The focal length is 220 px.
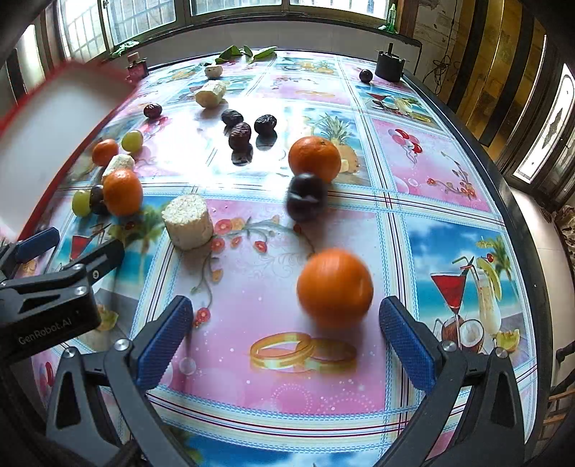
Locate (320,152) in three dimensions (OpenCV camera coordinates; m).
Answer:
(0.023, -0.054, 0.133)

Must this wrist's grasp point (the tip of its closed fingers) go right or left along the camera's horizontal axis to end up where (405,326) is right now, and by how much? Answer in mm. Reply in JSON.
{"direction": "right", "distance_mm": 49}

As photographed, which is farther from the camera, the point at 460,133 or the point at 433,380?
the point at 460,133

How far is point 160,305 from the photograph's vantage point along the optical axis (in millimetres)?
108

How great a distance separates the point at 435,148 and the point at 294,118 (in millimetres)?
166

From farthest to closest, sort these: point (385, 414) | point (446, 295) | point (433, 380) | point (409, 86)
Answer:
point (409, 86) > point (446, 295) > point (385, 414) > point (433, 380)

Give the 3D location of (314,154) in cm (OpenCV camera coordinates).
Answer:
(1.8, -5.2, 13.2)

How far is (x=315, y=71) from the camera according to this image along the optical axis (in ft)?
1.053

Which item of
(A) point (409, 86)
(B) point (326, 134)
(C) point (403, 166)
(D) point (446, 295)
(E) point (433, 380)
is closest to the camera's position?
(E) point (433, 380)

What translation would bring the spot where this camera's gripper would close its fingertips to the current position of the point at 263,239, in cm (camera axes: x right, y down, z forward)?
(-1.4, -3.5, 0.4)

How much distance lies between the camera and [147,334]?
0.067 meters

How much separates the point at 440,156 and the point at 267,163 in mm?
191

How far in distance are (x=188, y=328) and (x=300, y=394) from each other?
64 millimetres

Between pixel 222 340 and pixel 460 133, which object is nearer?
pixel 222 340

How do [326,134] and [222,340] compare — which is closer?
[222,340]

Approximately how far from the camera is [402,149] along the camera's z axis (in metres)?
0.189

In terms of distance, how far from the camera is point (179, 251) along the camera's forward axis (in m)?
0.127

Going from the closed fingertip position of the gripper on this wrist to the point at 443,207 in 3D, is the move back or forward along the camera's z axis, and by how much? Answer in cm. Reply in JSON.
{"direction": "forward", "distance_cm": 2.0}

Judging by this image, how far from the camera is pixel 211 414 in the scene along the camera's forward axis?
0.251 feet

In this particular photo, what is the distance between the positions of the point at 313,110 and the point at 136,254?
0.743ft

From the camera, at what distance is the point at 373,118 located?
221 millimetres

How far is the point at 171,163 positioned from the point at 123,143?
78 mm

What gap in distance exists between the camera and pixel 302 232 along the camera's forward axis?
135 mm

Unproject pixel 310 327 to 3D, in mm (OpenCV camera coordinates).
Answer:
(13, 45, 105)

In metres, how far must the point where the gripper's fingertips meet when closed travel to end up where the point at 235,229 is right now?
0.053

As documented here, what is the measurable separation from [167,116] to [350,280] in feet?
0.928

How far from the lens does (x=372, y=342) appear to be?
0.099m
